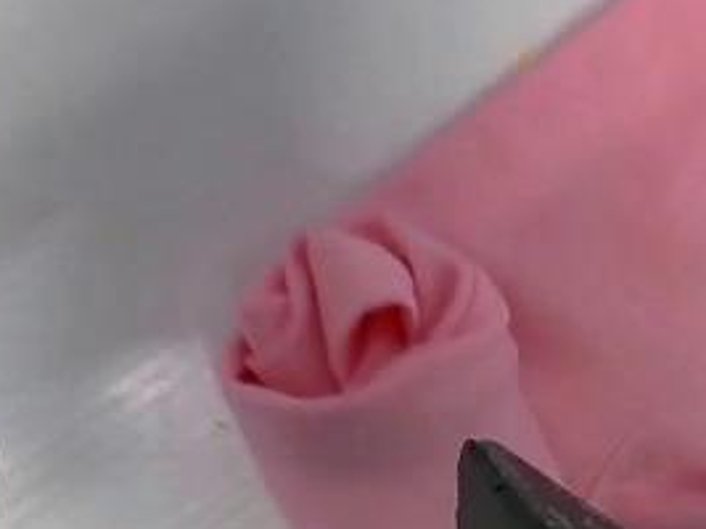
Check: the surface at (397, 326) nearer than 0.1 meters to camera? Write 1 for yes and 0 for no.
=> 0
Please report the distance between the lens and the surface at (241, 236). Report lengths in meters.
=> Roughly 0.207 meters.
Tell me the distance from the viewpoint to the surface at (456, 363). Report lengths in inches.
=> It's roughly 8.6 inches from the lens.
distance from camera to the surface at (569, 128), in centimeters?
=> It's 22.2 centimeters away.
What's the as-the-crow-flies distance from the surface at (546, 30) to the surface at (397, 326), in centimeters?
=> Straight line: 6.7 centimeters.
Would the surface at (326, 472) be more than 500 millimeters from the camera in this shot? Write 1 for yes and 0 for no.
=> 0
